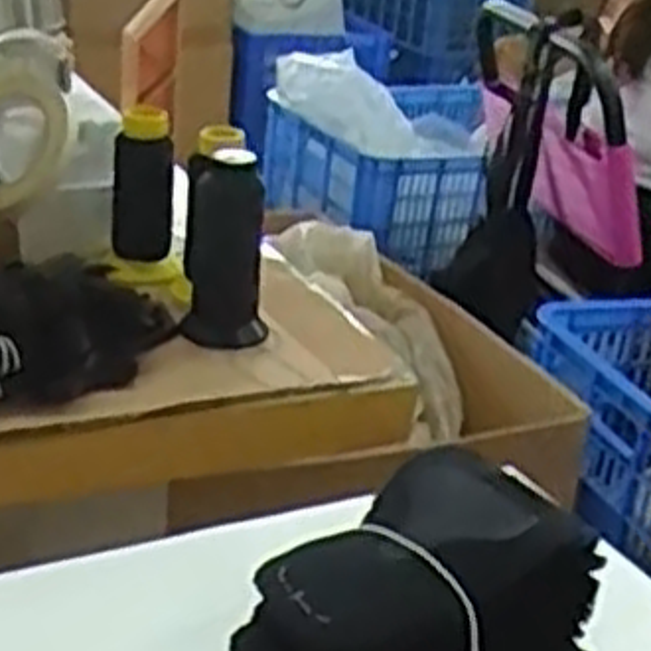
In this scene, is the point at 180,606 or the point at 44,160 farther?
the point at 44,160

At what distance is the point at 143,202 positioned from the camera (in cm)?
97.5

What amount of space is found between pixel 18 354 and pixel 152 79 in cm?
32.4

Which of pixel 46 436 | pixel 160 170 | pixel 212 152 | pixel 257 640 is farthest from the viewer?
pixel 160 170

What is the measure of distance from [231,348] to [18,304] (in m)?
0.169

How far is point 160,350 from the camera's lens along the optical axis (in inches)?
33.04

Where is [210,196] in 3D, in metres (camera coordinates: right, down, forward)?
(-0.076, -0.084, 0.855)

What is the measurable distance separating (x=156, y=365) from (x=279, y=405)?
8.3 cm

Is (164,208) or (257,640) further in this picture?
(164,208)

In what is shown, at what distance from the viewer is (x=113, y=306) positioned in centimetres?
79.0

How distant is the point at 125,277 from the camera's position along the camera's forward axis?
88.3 cm

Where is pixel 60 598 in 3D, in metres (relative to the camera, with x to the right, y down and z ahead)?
(-0.125, 0.129, 0.602)

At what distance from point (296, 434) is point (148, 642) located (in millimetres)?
263

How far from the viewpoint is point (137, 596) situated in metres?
0.616

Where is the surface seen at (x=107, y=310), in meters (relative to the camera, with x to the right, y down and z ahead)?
(-0.132, -0.009, 0.787)

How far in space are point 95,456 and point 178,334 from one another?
0.120m

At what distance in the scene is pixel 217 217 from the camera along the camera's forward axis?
2.851 ft

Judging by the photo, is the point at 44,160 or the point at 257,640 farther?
the point at 44,160

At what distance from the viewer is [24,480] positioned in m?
0.759

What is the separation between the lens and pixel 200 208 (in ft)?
2.825

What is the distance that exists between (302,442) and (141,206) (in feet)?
0.826

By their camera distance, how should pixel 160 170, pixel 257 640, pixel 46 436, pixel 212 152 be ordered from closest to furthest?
pixel 257 640 < pixel 46 436 < pixel 212 152 < pixel 160 170

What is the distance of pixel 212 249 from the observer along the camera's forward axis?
0.877m
